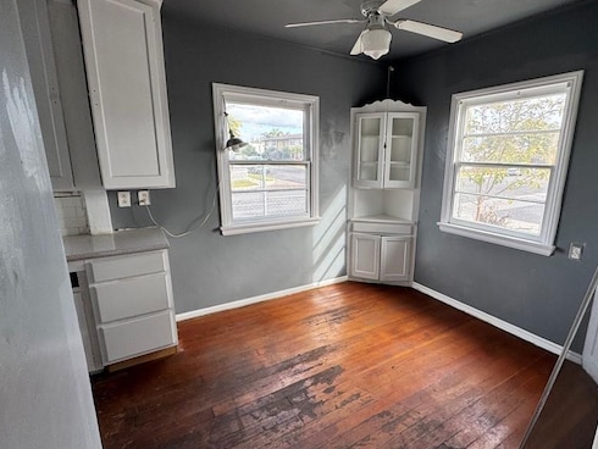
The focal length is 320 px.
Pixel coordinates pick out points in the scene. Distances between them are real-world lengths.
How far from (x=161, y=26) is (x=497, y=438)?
359 centimetres

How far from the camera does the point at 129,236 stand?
8.43ft

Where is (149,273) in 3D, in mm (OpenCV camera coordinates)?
(-1018, 349, 2334)

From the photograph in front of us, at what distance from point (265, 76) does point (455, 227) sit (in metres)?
2.35

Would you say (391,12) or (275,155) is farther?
(275,155)

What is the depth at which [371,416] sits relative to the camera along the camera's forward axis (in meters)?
1.83

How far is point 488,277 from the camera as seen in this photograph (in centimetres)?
279

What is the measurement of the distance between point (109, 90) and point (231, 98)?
1.02m

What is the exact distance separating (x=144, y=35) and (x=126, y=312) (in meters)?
1.86

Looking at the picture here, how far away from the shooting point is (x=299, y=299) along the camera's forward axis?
342 cm

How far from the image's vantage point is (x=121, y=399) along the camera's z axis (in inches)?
82.5

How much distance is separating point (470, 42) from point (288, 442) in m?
3.40

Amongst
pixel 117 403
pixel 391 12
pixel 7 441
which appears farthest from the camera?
pixel 117 403

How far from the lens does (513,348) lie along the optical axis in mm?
2401

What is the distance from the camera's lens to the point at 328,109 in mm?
3364

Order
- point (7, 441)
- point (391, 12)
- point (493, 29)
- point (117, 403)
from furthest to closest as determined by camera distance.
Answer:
point (493, 29) → point (117, 403) → point (391, 12) → point (7, 441)

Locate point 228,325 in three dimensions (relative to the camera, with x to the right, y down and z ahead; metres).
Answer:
(-0.61, 0.92, 2.95)

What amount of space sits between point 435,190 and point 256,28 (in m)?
2.28

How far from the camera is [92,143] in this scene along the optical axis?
2.30 m

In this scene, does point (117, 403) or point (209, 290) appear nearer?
point (117, 403)

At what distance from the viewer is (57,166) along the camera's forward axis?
2.23 m

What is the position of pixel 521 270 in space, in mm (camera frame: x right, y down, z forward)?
(1929, 398, 2528)

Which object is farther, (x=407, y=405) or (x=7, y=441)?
(x=407, y=405)
